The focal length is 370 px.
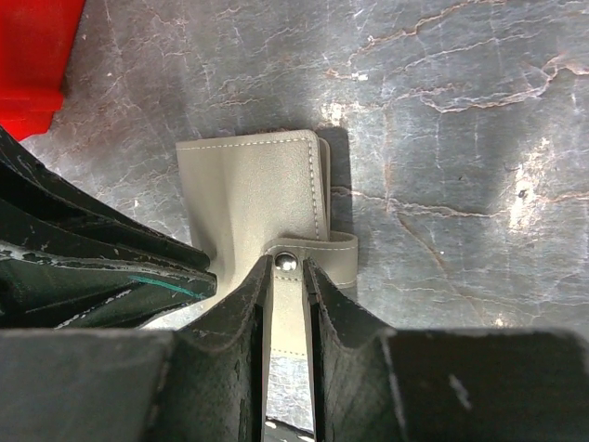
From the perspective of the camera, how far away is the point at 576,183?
12.2 cm

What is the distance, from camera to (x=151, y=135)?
0.653ft

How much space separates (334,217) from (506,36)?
9.1 cm

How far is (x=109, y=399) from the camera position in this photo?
0.100ft

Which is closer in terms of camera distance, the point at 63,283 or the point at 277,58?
the point at 63,283

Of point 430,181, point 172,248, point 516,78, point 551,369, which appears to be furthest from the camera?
point 172,248

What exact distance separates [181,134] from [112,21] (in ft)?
0.232

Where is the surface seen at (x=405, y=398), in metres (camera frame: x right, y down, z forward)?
(0.010, 0.015, 0.031)

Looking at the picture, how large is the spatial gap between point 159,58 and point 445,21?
135 millimetres

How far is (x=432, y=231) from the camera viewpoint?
0.482 ft

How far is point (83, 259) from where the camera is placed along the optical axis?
0.392 ft

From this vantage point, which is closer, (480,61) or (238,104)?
(480,61)

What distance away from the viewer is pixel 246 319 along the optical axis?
0.085 meters

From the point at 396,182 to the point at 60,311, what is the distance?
0.138 metres

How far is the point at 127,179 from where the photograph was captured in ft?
0.712

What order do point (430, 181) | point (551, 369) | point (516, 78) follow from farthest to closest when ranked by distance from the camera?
point (430, 181)
point (516, 78)
point (551, 369)

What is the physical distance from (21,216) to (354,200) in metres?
0.120

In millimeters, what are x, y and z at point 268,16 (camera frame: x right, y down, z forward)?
(-11, -87, 153)

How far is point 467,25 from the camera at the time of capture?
0.124 m

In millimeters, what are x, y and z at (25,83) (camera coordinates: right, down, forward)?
(-150, -77, 200)

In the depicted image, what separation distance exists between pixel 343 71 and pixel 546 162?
0.265ft

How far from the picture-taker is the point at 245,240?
0.554ft

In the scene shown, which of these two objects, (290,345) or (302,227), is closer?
(302,227)
